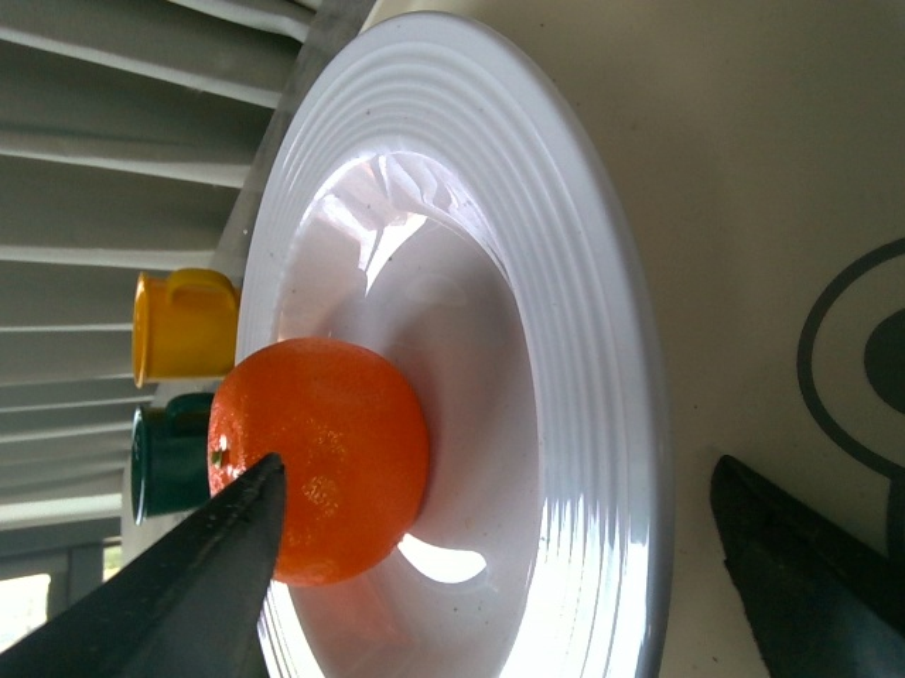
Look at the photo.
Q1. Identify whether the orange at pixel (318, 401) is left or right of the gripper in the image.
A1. left

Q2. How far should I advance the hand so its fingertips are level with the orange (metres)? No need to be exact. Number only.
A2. 0.04

